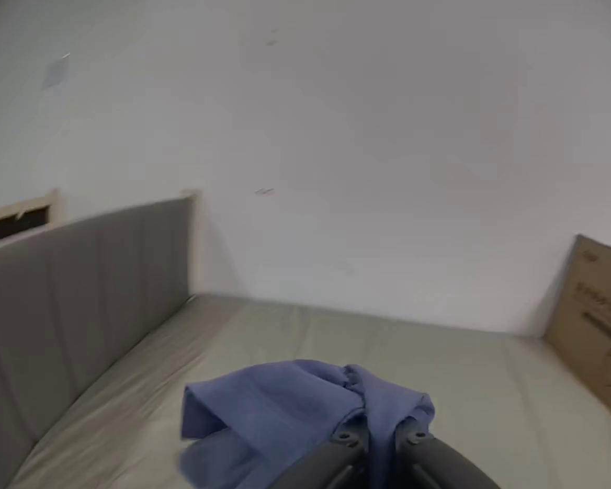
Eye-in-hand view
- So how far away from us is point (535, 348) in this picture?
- About 872 millimeters
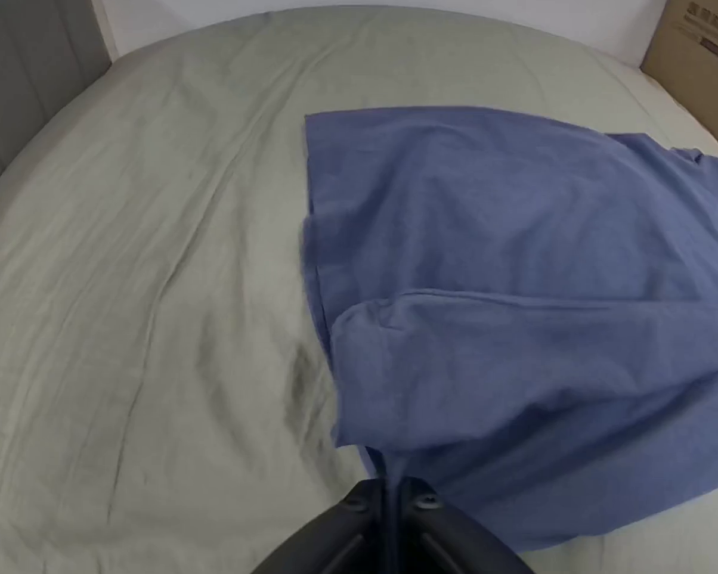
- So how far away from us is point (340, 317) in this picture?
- About 161 millimeters
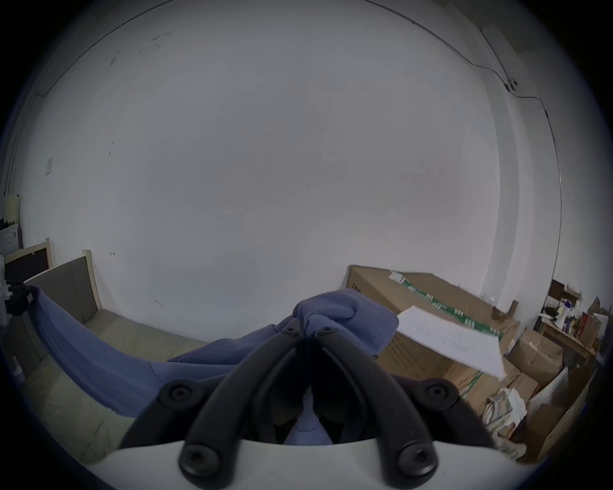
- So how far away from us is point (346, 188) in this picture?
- About 720 millimeters
